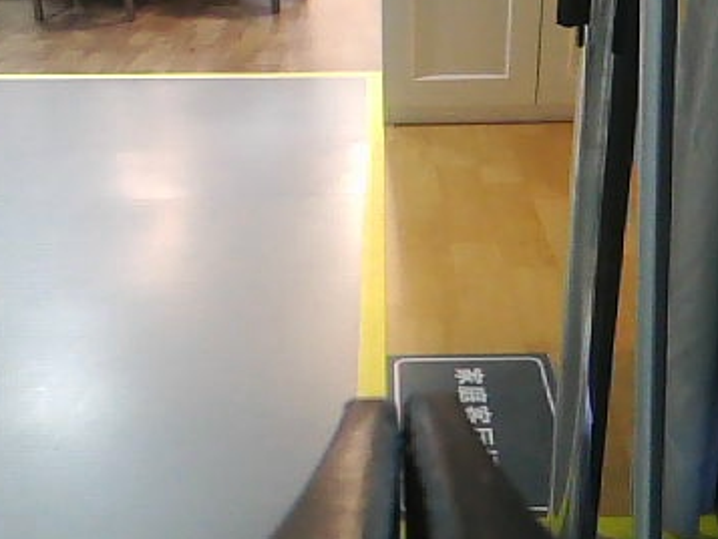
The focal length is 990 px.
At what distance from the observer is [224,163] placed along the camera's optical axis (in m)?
2.870

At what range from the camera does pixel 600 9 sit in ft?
2.919

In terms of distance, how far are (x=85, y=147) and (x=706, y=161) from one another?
2.241m

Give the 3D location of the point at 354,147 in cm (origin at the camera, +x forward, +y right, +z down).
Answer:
(295.5, -1.2, -36.3)

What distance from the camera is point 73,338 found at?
2.018m

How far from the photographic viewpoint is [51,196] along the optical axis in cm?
269.4

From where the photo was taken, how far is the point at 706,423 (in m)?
1.351

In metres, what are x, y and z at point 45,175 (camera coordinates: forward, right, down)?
(2.837, -0.882, -0.265)

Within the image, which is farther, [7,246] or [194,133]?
[194,133]

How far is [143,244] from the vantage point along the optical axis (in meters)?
2.404

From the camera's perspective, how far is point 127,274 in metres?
2.261

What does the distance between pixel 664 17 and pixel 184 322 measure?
5.033 feet

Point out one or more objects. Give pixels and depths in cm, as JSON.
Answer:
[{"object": "grey floor", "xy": [59, 298], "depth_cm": 217.3}]

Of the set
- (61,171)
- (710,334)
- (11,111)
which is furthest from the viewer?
(11,111)

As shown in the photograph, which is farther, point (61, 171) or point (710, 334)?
point (61, 171)

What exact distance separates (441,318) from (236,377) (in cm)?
43.6

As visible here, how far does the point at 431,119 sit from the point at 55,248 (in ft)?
4.282

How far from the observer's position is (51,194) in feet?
8.887
